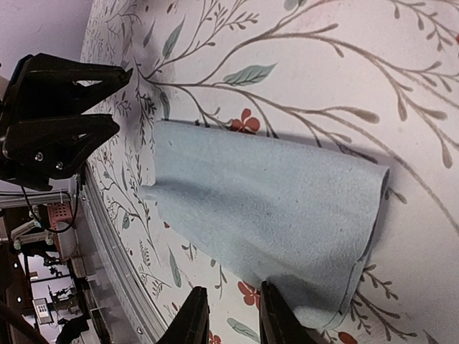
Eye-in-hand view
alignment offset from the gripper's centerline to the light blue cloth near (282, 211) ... 2 cm to the right and 4 cm up
